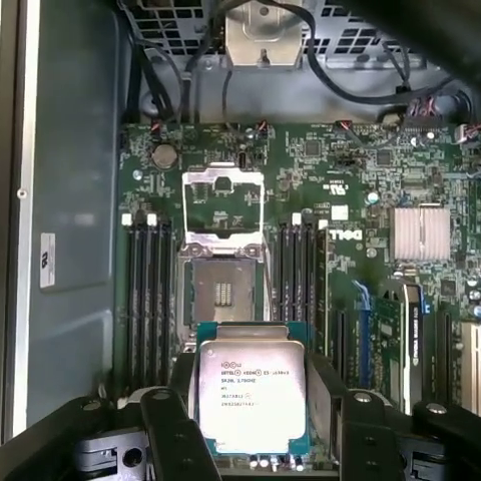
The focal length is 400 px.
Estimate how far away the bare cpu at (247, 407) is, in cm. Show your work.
True size ≈ 5.1 cm
Edge pixels: (247, 322), (247, 454)
Size in pixels = 454 - 322 = 132 px
Distance from the camera = focal length × true size / size in pixels = 400 × 5.1 / 132 = 15.5 cm
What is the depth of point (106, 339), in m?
0.324
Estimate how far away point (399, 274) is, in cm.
32.1
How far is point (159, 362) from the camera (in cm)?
32.4
